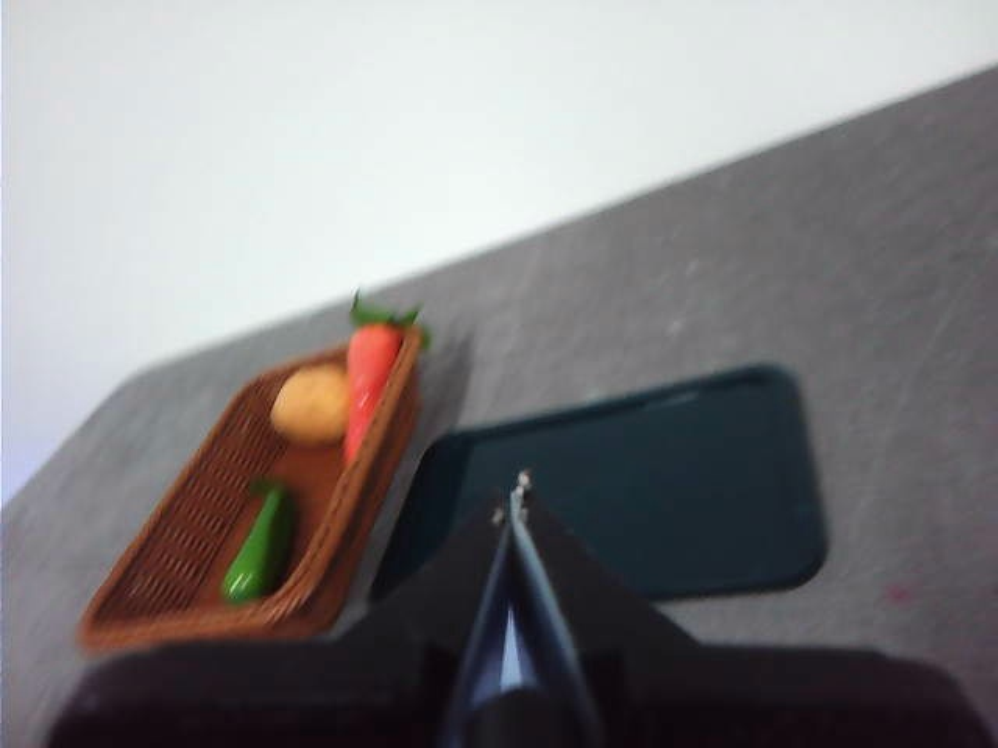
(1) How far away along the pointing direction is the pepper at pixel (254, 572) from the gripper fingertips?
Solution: ~26.6cm
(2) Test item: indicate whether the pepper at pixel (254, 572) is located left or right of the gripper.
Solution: left
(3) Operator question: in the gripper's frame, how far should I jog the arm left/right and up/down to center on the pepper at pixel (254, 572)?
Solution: 16.2cm left, 20.8cm down
